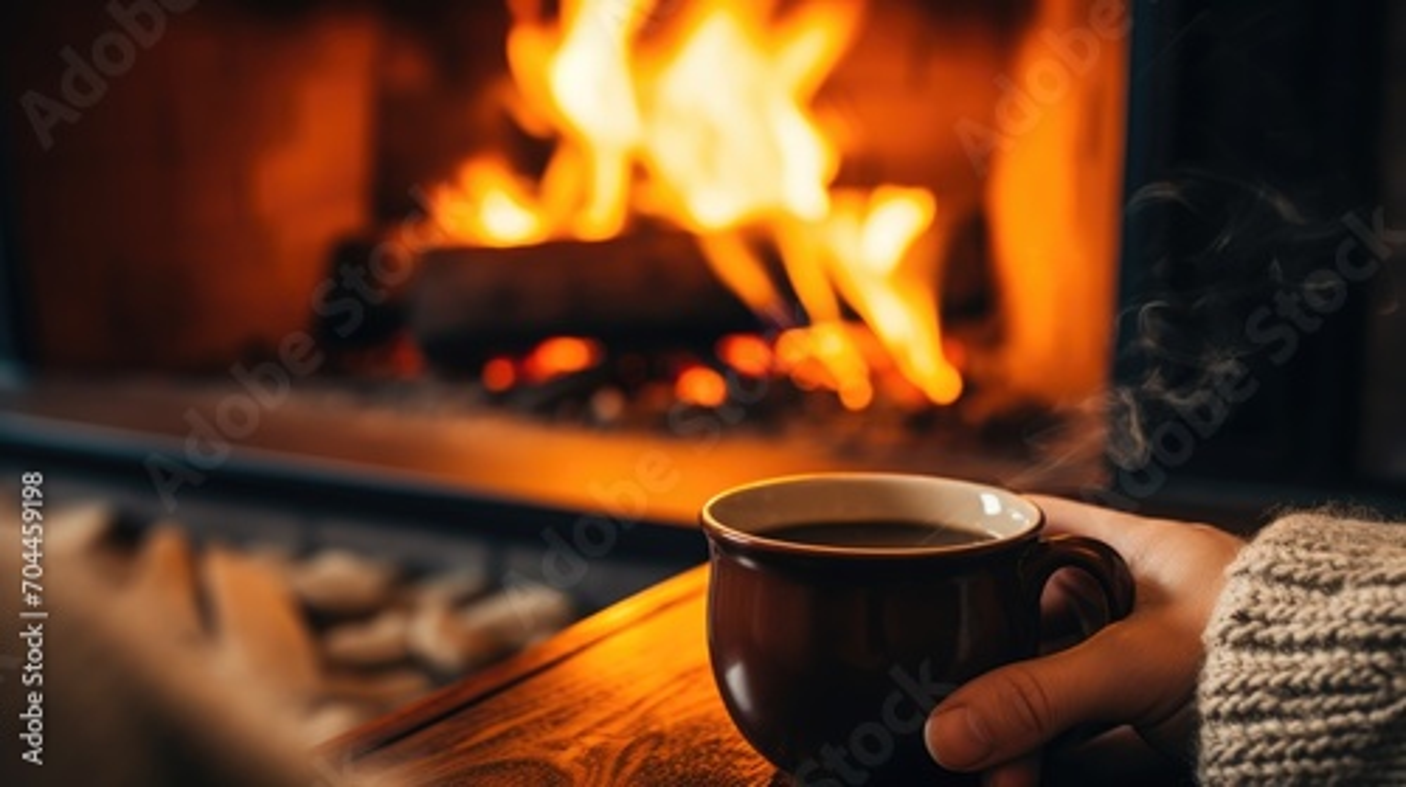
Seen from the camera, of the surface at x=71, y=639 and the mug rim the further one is the mug rim.
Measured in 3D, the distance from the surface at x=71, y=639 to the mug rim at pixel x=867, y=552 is 25 cm.
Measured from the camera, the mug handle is 63 cm away.
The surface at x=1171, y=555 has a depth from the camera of 67 cm.
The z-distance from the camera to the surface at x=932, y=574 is 61 cm.
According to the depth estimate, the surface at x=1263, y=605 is 63 cm from the camera.
